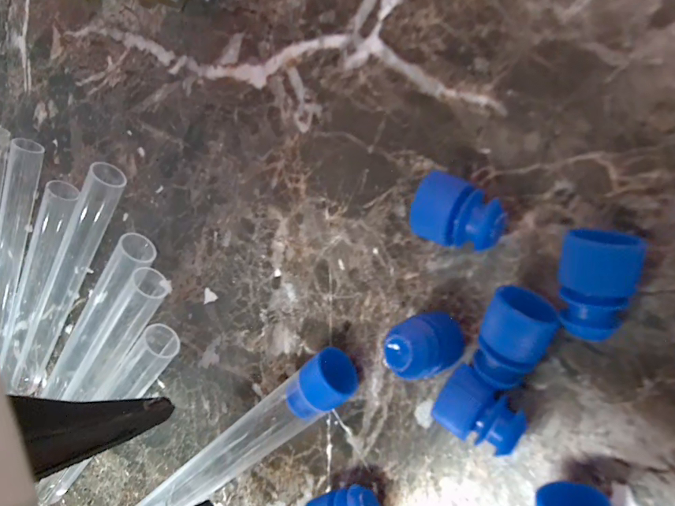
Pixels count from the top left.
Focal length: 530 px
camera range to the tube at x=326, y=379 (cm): 15.1
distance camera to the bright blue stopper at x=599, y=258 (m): 0.105
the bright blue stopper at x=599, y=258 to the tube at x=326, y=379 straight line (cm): 7.9
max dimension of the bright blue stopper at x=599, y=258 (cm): 2.1
